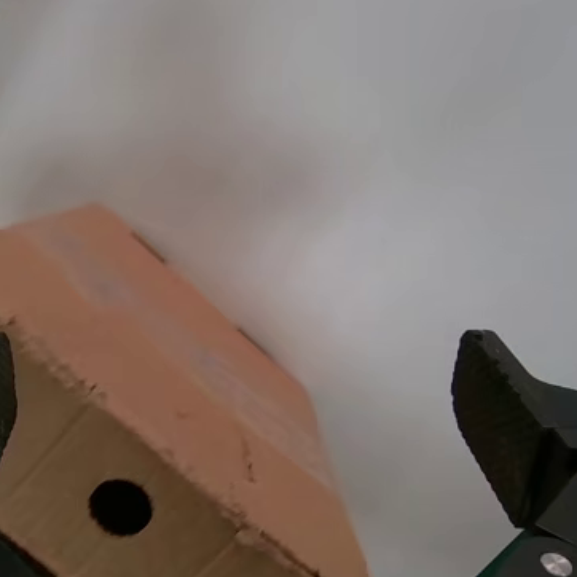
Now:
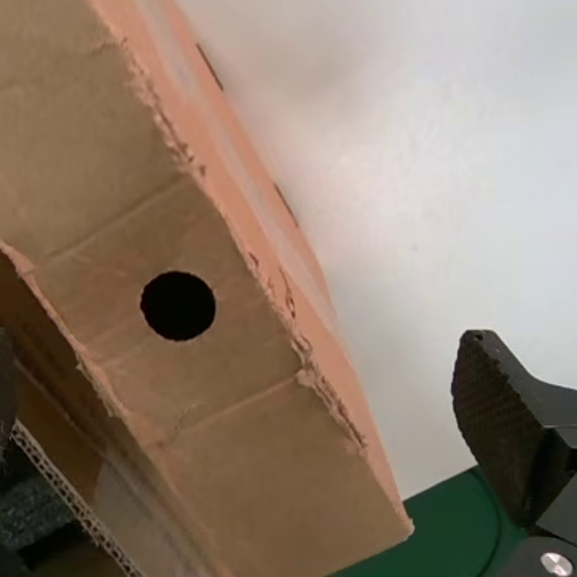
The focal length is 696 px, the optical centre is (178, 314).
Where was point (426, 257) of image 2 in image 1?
[403, 347]
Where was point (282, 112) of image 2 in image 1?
[227, 264]
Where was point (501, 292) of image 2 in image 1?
hidden
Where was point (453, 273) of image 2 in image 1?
[434, 353]
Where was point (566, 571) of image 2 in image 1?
on the gripper
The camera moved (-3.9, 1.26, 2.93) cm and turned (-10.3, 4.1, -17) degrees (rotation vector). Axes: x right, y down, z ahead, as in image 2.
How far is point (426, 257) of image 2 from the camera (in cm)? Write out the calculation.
Same point in image 1: (403, 347)
Lens distortion: small
Corrected for the turn = (403, 347) rotated by (10.3, -4.1, 17) degrees = (349, 280)
Disparity in x = 349 − 426 = -77 px
Pixels from centre = 349 − 178 = 171 px
Depth = (focal length × move right − pixels from centre × move ahead) / disparity = (696 × (-3.9) − 171 × 2.93) / (-77) = (-2714.4 − 501.03) / (-77) = -3215.43 / (-77) = 41.8 cm
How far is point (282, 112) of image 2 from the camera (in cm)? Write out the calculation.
Same point in image 1: (227, 264)
Lens distortion: small
Corrected for the turn = (227, 264) rotated by (10.3, -4.1, 17) degrees = (210, 147)
Disparity in x = 210 − 282 = -72 px
Pixels from centre = 210 − 178 = 32 px
Depth = (focal length × move right − pixels from centre × move ahead) / disparity = (696 × (-3.9) − 32 × 2.93) / (-72) = (-2714.4 − 93.76) / (-72) = -2808.16 / (-72) = 39.0 cm
